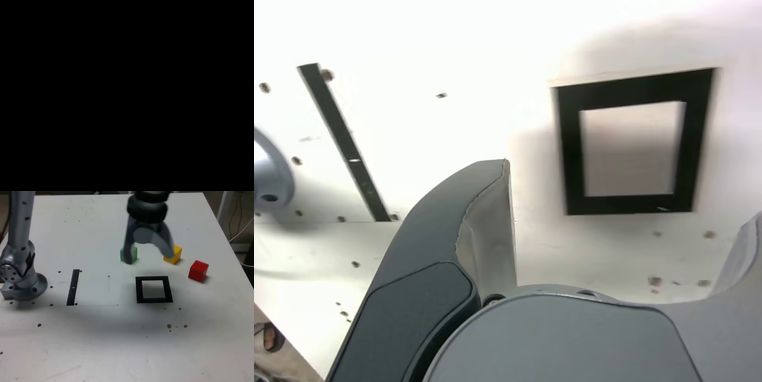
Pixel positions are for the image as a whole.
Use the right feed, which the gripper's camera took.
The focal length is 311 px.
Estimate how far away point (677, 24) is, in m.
0.174
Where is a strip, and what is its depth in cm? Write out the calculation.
Position in the image: (342, 135)
Endpoints: (307, 64), (381, 220)
Size in the image = sqrt((381 - 307)^2 + (220 - 64)^2) = 173 px
Physical size ≈ 14.8 cm
Depth = focal length * physical size / size in the image = 311 * 14.8 / 173 = 26.6 cm
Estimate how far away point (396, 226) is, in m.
0.309
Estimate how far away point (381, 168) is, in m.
0.272
